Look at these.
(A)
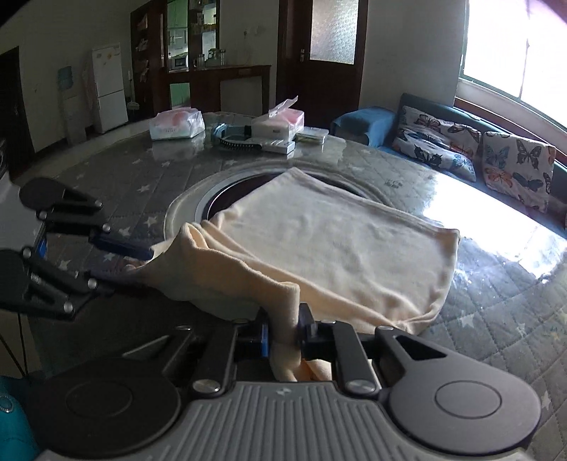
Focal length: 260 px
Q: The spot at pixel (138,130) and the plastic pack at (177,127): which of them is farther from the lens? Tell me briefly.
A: The spot at pixel (138,130), it's more distant.
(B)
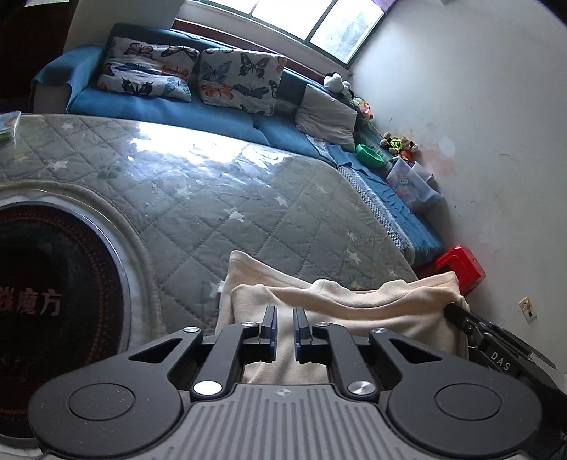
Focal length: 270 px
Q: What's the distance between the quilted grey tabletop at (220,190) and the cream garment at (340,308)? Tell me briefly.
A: Close to 0.23 meters.
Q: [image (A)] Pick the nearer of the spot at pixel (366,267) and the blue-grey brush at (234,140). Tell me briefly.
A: That's the spot at pixel (366,267).
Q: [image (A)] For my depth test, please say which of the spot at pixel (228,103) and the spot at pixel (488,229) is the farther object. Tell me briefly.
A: It's the spot at pixel (228,103).
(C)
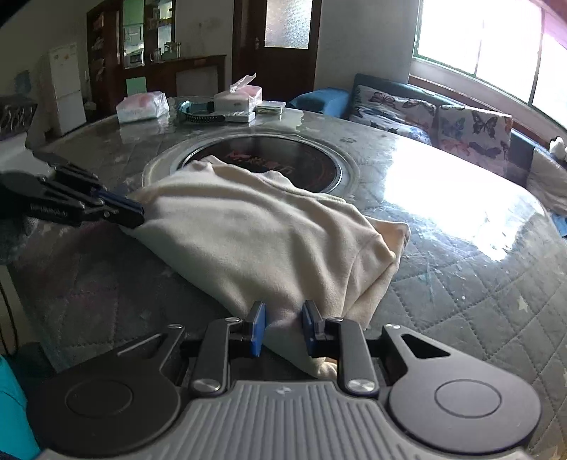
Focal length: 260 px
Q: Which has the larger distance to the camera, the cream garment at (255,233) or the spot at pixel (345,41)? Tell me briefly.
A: It's the spot at pixel (345,41).
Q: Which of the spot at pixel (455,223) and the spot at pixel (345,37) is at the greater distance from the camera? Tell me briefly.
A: That's the spot at pixel (345,37).
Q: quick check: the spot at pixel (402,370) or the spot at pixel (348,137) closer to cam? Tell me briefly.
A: The spot at pixel (402,370) is in front.
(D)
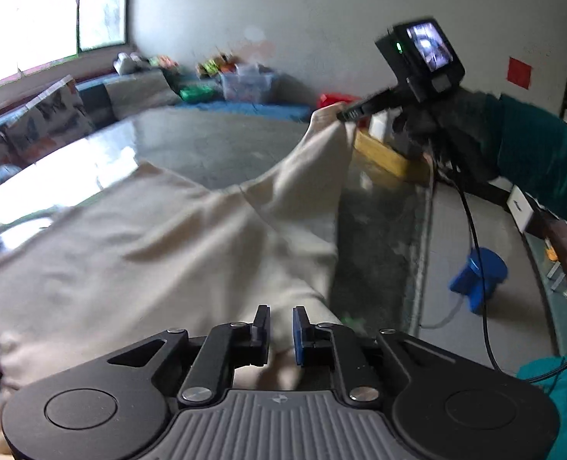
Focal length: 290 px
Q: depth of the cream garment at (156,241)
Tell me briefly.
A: The camera is 0.23 meters from the cream garment at (156,241).
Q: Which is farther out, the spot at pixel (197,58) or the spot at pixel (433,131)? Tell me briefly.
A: My answer is the spot at pixel (197,58).
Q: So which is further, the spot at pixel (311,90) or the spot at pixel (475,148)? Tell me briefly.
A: The spot at pixel (311,90).
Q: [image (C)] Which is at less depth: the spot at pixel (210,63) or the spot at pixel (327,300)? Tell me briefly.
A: The spot at pixel (327,300) is the nearer one.
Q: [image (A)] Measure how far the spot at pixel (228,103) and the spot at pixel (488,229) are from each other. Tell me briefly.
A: Roughly 2.82 meters in a straight line.
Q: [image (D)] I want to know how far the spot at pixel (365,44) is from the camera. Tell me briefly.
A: It's roughly 1.72 meters from the lens.
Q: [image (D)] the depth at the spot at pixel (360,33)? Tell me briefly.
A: 1.69 meters from the camera.
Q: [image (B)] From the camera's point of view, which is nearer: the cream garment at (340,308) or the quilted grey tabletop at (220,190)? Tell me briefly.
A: The cream garment is nearer the lens.
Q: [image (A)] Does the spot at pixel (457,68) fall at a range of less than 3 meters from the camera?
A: yes
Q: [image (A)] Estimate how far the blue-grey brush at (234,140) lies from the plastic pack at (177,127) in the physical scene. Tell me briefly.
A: Close to 0.18 meters.
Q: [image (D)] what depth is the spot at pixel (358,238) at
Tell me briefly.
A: 0.26 meters, roughly.
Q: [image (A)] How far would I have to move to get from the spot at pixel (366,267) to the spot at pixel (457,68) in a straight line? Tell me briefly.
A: About 2.10 meters.
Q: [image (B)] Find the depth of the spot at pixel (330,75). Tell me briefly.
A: Depth: 2.06 meters.
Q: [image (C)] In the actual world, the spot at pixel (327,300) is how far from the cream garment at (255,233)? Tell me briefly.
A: roughly 0.08 meters
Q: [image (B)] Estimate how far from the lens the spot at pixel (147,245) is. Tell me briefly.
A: 0.24 meters or so.
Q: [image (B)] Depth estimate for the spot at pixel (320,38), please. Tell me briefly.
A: Roughly 2.22 meters from the viewpoint.
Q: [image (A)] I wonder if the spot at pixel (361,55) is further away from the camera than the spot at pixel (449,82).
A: yes
